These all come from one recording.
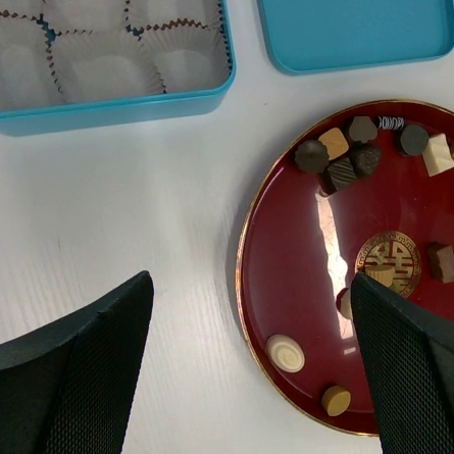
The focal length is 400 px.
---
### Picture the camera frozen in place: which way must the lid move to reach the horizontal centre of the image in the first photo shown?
left

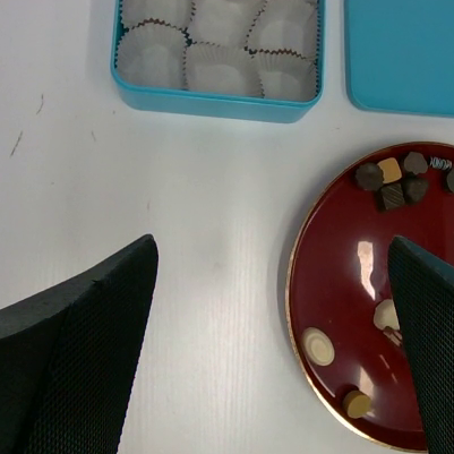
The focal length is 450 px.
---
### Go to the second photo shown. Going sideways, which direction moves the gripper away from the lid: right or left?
left

